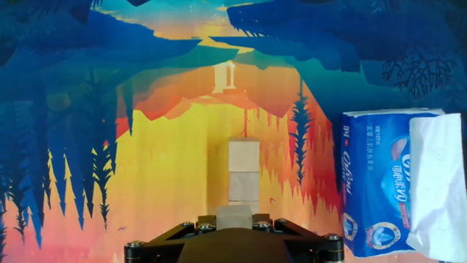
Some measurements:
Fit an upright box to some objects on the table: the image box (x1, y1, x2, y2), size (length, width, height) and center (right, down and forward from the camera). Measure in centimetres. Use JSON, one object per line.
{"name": "blue tissue pack", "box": [341, 109, 444, 257], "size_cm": [13.9, 7.8, 5.3], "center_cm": [14.8, 4.8, 32.6]}

